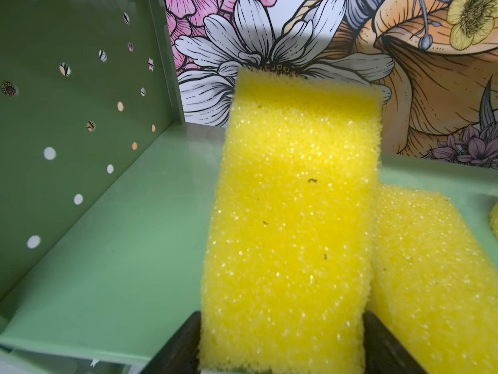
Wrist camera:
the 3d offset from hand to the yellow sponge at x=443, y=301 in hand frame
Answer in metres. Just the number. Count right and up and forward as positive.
[0.075, 0.000, 0.009]
